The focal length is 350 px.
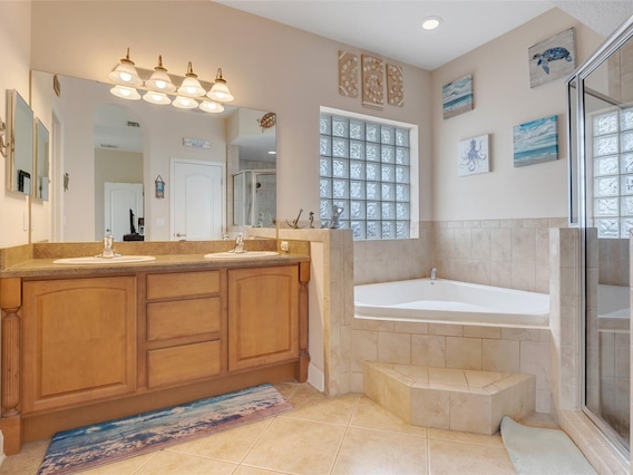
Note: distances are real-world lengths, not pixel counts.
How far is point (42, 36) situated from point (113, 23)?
398mm

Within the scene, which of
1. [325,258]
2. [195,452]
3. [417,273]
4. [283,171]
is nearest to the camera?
[195,452]

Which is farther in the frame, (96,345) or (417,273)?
(417,273)

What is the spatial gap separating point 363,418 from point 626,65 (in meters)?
2.22

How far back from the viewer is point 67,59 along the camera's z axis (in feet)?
7.15

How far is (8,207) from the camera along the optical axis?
5.50ft

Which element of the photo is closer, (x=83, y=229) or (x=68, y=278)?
(x=68, y=278)

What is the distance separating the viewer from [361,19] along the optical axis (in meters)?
2.77

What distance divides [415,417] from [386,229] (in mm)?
2042

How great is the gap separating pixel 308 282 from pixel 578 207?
168cm

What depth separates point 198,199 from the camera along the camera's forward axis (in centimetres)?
256

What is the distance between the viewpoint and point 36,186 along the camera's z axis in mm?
1981

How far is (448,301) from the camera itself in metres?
3.22

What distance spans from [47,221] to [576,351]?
3.02m

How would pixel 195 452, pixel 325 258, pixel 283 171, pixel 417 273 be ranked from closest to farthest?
pixel 195 452
pixel 325 258
pixel 283 171
pixel 417 273

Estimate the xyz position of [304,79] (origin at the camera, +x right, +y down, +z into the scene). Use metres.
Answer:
(-0.09, -1.32, 2.95)

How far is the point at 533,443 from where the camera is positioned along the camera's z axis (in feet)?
5.27

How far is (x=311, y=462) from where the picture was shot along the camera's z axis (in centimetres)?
154

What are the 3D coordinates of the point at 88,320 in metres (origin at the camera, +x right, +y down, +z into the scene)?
(-1.11, 0.40, 1.74)

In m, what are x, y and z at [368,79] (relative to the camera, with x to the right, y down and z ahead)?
(0.48, -1.46, 3.23)

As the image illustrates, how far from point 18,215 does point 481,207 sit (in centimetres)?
330

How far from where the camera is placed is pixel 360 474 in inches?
57.4

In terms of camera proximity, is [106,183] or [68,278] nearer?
[68,278]
